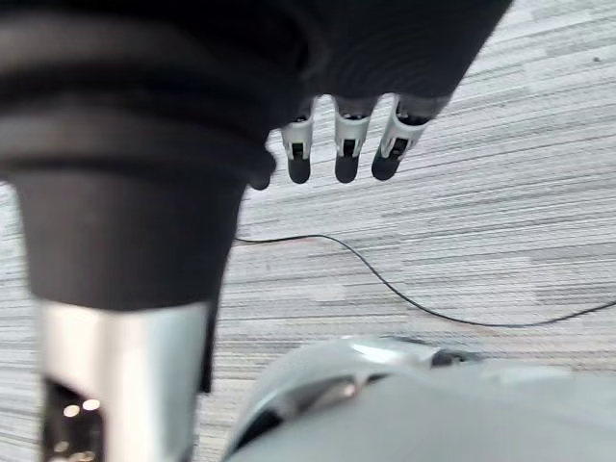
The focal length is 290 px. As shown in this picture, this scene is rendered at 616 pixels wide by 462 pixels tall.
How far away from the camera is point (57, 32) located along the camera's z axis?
43 mm

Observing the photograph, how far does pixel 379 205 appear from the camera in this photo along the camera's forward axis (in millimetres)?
607

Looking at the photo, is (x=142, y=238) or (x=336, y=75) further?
(x=142, y=238)

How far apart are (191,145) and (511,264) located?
0.57m

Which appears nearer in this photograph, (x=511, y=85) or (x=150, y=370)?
(x=150, y=370)

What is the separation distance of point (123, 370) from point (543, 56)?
82.3 cm

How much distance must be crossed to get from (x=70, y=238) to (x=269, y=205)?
0.63 meters

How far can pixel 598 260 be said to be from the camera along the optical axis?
1.496ft

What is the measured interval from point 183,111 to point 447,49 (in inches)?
2.38

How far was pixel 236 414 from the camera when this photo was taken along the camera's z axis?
60.7 centimetres

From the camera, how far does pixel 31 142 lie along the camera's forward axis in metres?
0.07

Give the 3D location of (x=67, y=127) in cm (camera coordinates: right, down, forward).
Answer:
(-5.6, -2.8, 7.0)

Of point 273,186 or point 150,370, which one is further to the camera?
point 273,186

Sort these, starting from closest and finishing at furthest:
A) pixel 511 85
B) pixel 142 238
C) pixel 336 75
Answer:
pixel 336 75, pixel 142 238, pixel 511 85

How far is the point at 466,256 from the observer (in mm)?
525

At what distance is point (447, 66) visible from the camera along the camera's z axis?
6.0 cm

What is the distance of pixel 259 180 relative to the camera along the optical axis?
0.274 feet

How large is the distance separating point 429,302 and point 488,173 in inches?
10.48

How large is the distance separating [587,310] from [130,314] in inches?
24.17

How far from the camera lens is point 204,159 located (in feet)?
0.26

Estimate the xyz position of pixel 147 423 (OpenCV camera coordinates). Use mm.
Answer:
(-48, 56, 91)

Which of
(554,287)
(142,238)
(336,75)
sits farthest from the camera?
(554,287)

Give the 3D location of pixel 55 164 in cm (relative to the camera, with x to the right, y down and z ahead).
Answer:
(-6.1, -2.0, 7.2)
